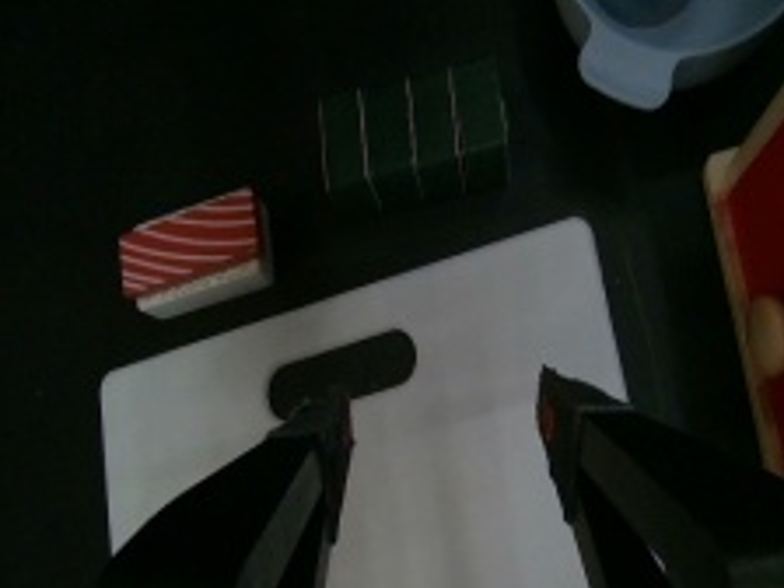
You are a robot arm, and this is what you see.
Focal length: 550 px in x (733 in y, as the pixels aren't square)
Input: Give me the width of the dark green block at (x=477, y=89), please. No need to be exact. Write numbers in words.
Output: two centimetres
Input: Find the depth of the dark green block at (x=477, y=89). No need to be exact. Write numbers in words.
Output: twenty-five centimetres
